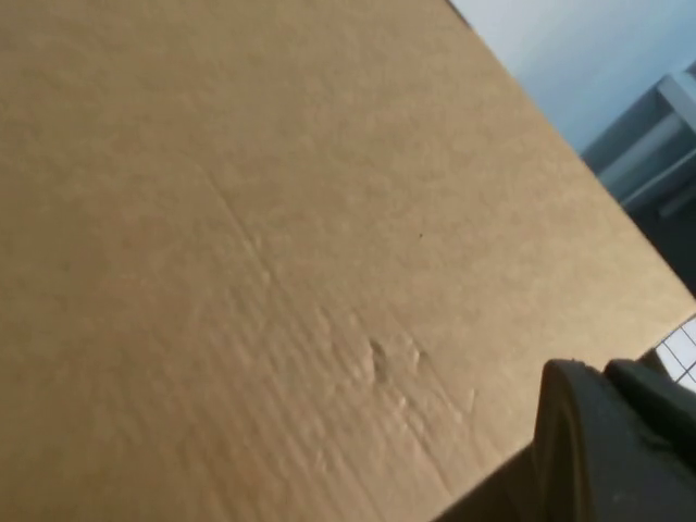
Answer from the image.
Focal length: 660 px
the point at x=126, y=115 ↔ the point at x=356, y=361 distance (m) ... 0.089
camera proximity the point at x=70, y=429 vs the point at x=126, y=115 ... point at x=70, y=429
dist the point at x=187, y=268 to the point at x=612, y=393 (m) ... 0.099
deeper of the point at x=309, y=487 and the point at x=356, y=361 ... point at x=356, y=361
d_depth(the point at x=187, y=268, the point at x=612, y=393) (m) ... 0.058
